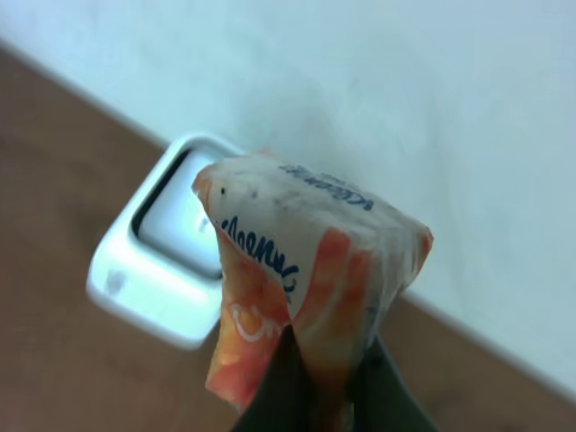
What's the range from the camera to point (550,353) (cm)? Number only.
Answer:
37
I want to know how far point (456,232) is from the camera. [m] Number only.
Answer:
0.31
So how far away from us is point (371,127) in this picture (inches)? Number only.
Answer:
11
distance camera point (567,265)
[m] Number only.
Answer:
0.29
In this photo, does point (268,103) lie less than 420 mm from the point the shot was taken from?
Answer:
Yes.
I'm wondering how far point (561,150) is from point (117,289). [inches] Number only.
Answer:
12
